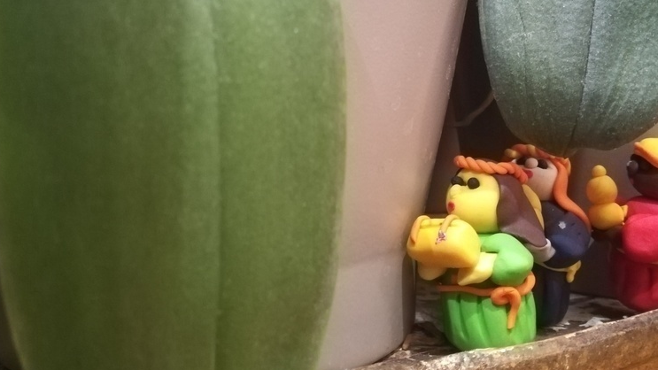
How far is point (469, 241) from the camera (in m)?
0.15
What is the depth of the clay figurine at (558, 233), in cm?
18.4
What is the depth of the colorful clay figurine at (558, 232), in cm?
18.4
